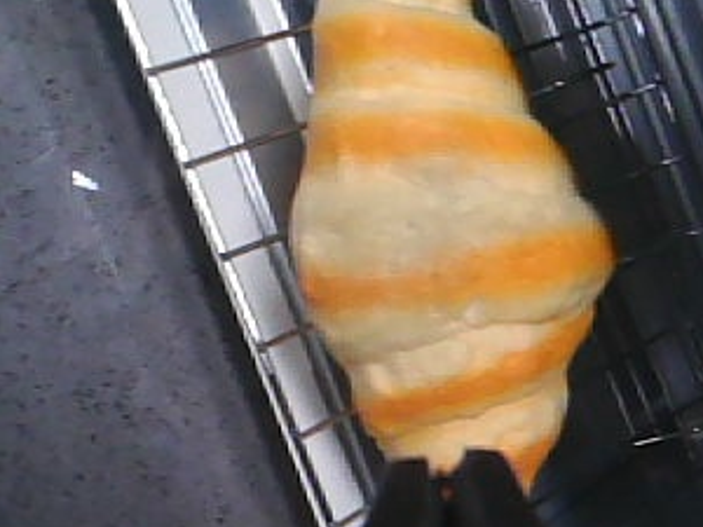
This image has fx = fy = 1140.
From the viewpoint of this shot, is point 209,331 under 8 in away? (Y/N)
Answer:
N
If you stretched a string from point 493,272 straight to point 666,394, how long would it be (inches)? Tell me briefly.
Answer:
In the real scene, point 493,272 and point 666,394 are separated by 6.5 in, point to point.
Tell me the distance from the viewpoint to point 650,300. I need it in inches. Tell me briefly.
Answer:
Measured from the camera, point 650,300 is 15.4 in away.
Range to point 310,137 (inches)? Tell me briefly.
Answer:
The camera is separated from point 310,137 by 10.6 in.
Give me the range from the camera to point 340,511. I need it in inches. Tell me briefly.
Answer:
Point 340,511 lies at roughly 11.6 in from the camera.
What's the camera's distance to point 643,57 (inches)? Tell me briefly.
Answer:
Point 643,57 has a depth from the camera of 15.5 in.
